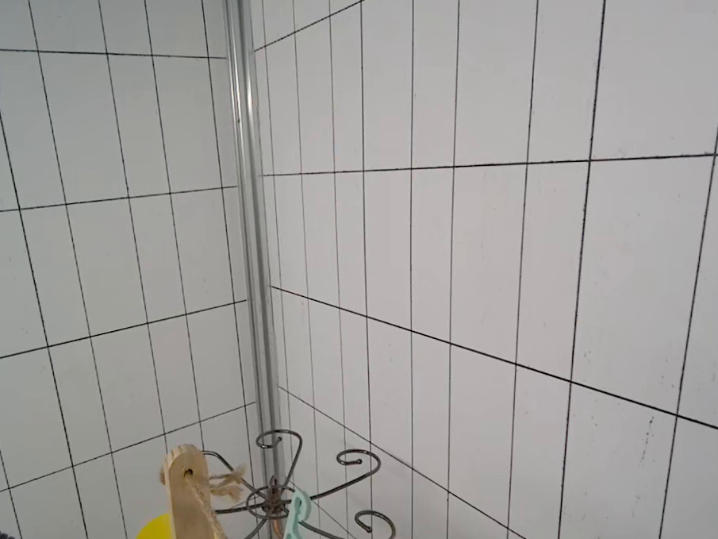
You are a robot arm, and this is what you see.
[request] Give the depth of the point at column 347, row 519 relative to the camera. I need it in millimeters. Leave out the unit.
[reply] 749
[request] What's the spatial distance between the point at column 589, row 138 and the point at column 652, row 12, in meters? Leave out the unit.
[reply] 0.077
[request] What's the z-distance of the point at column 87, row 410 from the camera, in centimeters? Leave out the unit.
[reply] 70.9
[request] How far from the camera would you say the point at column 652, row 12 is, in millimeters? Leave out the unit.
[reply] 378
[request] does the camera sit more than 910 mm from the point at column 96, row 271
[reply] Nope
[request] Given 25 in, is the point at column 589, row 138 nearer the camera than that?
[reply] Yep
